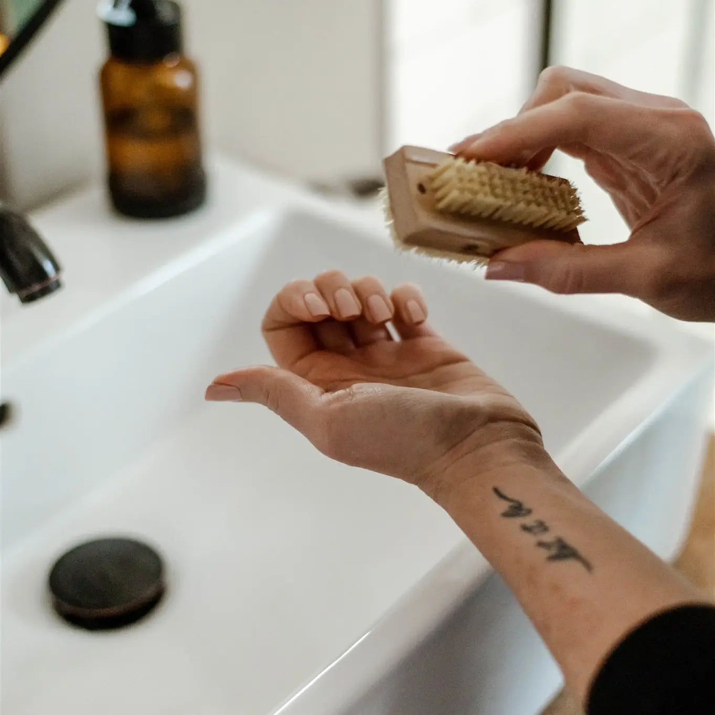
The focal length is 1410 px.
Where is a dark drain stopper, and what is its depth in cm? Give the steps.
Location: (106, 583)
Opposite edges: (52, 594), (162, 571)
Apparent size = sqrt((162 - 52)**2 + (594 - 571)**2) = 112 px
Physical size ~ 6.4 cm
Depth = focal length * physical size / apparent size = 1410 * 6.4 / 112 = 80.6 cm
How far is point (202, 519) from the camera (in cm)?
87.1
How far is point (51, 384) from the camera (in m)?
0.846
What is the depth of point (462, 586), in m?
0.679
